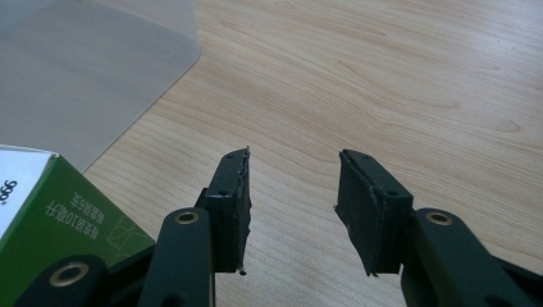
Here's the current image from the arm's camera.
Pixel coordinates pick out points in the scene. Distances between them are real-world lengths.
Straight-line distance, the spot at pixel (x=313, y=147) to the spot at pixel (x=361, y=143): 3.4 centimetres.
Going straight from the spot at pixel (x=401, y=108) to the spot at pixel (x=410, y=163) covers 4.8 centimetres.
From where the picture was taken, the spot at pixel (x=190, y=82) is about 21.6 centimetres away.
